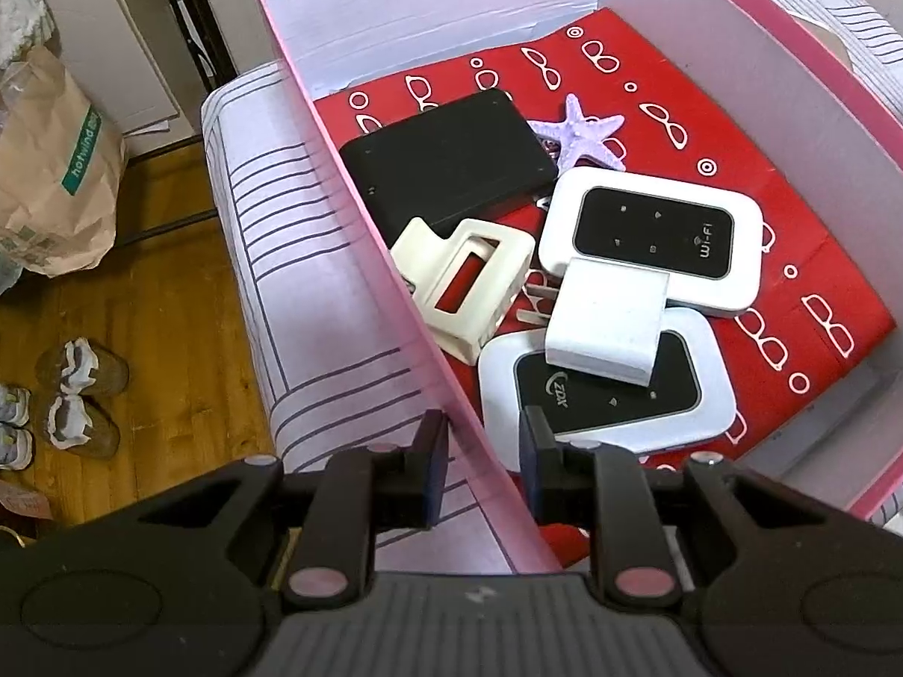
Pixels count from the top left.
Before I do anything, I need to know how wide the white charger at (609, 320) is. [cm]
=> About 4.0 cm.
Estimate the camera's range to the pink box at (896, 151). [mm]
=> About 178 mm.
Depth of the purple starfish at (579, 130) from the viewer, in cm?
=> About 27.2 cm.
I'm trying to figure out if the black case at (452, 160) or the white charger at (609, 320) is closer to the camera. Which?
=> The white charger.
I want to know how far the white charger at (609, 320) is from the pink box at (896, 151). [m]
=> About 0.145 m.
